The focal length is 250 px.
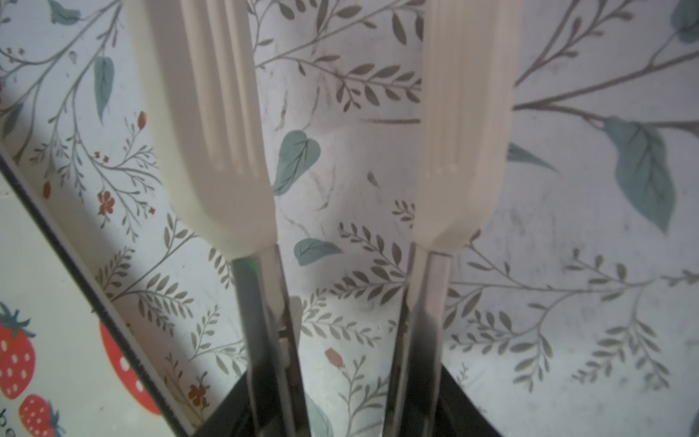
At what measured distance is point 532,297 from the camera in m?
0.094

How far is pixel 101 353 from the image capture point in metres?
0.144

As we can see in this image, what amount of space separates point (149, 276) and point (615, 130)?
218 millimetres

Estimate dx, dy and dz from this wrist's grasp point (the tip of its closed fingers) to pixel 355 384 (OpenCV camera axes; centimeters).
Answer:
(0.5, 2.5, 2.0)

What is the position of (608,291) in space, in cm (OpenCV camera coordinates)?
(9.5, 2.7, 8.9)

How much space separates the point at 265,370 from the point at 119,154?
0.145 metres

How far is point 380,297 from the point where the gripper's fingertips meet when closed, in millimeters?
26

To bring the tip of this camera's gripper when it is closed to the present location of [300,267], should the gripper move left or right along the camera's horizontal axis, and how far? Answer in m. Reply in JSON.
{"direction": "left", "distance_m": 0.021}

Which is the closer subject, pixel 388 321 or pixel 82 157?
pixel 388 321

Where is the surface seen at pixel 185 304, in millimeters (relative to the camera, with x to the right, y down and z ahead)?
(-87, 47, 131)

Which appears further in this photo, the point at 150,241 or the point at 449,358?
the point at 150,241

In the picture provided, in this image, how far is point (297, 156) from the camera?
112 millimetres

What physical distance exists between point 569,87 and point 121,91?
0.675ft

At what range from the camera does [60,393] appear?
0.155 meters

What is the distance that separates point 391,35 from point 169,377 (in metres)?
0.199

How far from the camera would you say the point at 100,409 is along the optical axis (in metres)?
0.148

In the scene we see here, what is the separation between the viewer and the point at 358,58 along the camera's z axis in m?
0.102

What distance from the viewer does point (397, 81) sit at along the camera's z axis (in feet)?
0.326

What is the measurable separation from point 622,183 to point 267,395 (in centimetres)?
13.0

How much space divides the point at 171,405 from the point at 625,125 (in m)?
0.220

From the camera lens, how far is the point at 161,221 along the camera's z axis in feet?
0.429

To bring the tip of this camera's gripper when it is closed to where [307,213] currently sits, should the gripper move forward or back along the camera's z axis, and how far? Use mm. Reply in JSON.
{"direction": "forward", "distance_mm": 18}

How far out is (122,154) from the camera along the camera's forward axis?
5.25 inches

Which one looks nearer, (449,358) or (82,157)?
(449,358)

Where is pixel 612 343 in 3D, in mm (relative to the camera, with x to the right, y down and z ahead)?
(98, 45, 90)
